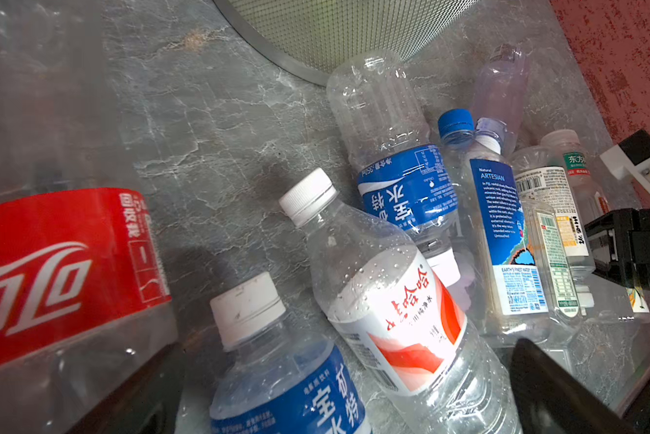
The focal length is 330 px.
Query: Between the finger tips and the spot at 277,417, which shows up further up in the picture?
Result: the finger tips
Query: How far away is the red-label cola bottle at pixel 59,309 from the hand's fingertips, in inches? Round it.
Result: roughly 4 inches
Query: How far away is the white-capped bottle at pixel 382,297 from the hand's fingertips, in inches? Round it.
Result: roughly 3 inches
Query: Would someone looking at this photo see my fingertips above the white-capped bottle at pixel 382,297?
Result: no
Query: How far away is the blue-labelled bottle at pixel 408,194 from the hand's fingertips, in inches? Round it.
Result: roughly 5 inches
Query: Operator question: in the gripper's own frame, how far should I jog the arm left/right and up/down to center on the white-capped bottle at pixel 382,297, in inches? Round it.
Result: 1 inch to the right, 2 inches down
